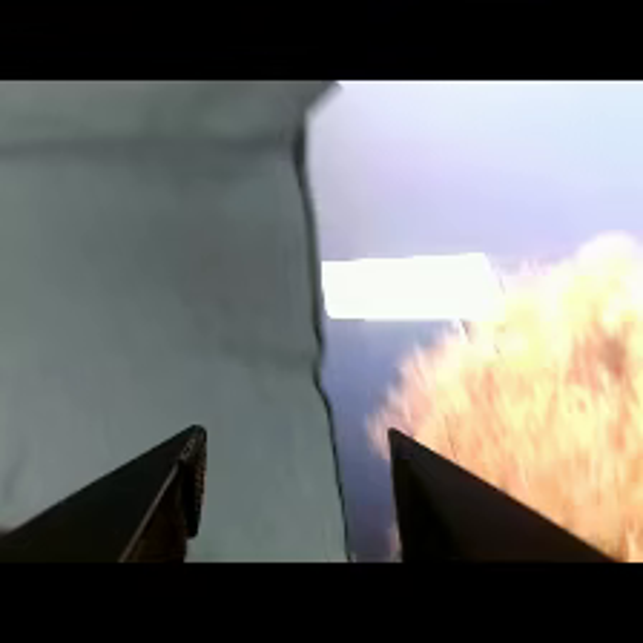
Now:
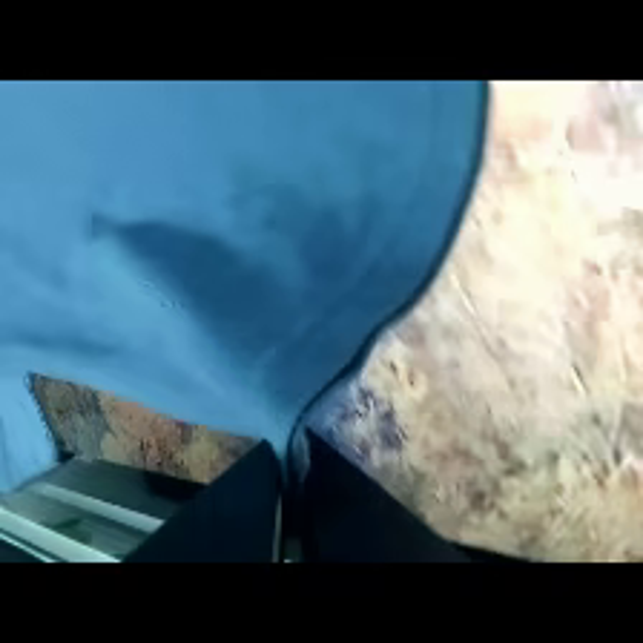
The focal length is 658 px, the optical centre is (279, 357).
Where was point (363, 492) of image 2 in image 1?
on the gripper
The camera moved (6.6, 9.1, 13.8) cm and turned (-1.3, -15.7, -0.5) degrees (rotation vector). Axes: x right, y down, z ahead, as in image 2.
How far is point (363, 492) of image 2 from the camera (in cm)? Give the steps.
In image 1: it moves with the camera, so can't triangulate
Depth ≈ 12.5 cm
